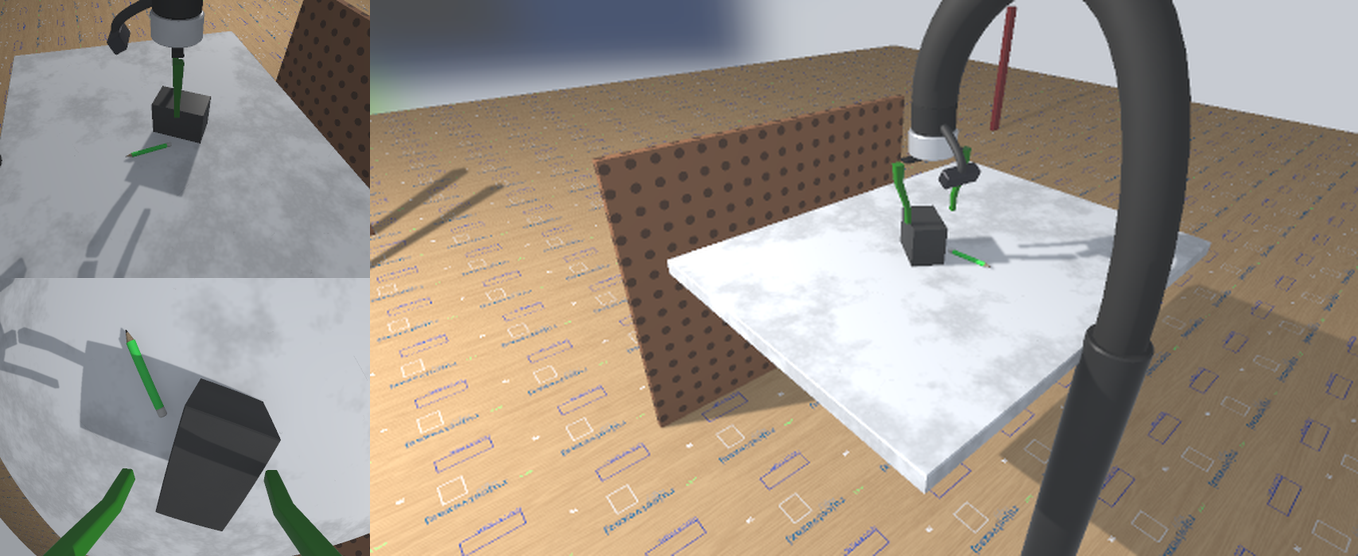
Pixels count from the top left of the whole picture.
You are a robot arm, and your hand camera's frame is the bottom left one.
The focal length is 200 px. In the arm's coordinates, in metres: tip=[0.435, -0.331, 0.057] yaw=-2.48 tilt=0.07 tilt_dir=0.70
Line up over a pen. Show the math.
Pen: pixel (145, 375)
Going straight down, the gripper lands at: (198, 471)
Offset right in the picture ≈ -0.055 m
Offset up in the picture ≈ 0.049 m
Picture right, in the arm's axes = (cos(yaw), sin(yaw)) = (cos(-2.48), sin(-2.48)) = (-0.789, -0.614)
Picture up, in the arm's axes = (-sin(yaw), cos(yaw)) = (0.614, -0.789)
Move = offset right × picture right + offset up × picture up = -0.055 × (-0.789, -0.614) + 0.049 × (0.614, -0.789) = (0.073, -0.005) m
New position = tip + move = (0.435, -0.331) + (0.073, -0.005) = (0.508, -0.336) m
Distance to move = √(0.073² + (-0.005)²) = 0.073 m
Lined up before the move (within 0.02 m)? 0.073 ≥ 0.02, so no
